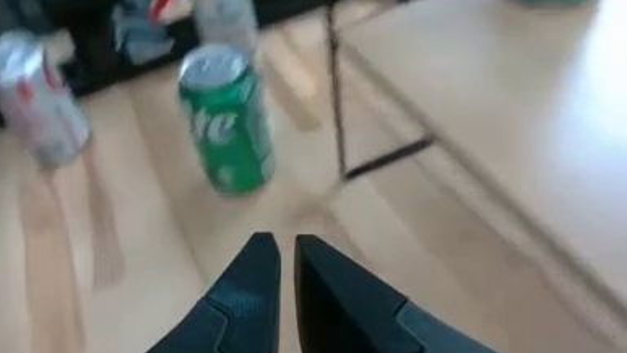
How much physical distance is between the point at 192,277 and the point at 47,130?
22.0cm

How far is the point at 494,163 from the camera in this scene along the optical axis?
273mm

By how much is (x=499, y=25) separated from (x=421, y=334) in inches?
12.78

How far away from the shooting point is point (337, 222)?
0.441m

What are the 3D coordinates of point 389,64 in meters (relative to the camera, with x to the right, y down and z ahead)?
(0.046, -0.070, 0.338)

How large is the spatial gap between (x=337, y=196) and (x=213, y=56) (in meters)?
0.157

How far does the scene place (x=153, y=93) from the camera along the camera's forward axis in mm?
593

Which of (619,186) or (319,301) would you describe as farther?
(619,186)

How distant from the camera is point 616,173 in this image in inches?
10.31

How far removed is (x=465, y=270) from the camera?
40.0 centimetres

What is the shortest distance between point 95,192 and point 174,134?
10.2cm

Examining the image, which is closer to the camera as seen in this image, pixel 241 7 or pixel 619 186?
pixel 619 186

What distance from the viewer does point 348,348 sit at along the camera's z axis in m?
0.071

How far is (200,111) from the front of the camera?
39.5 centimetres

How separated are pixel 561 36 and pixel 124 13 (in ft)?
1.691

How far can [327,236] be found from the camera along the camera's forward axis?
1.415 ft

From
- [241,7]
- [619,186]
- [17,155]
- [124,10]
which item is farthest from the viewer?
[124,10]

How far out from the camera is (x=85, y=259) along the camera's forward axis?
1.431 ft

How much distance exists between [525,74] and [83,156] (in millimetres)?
420

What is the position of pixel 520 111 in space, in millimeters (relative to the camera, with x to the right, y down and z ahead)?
(109, -35, 297)

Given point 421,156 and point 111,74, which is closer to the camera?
point 421,156

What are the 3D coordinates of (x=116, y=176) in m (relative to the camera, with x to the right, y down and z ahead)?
(-0.196, 0.000, 0.503)

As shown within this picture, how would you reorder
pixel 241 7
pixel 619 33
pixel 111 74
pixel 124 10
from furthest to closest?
1. pixel 124 10
2. pixel 111 74
3. pixel 241 7
4. pixel 619 33
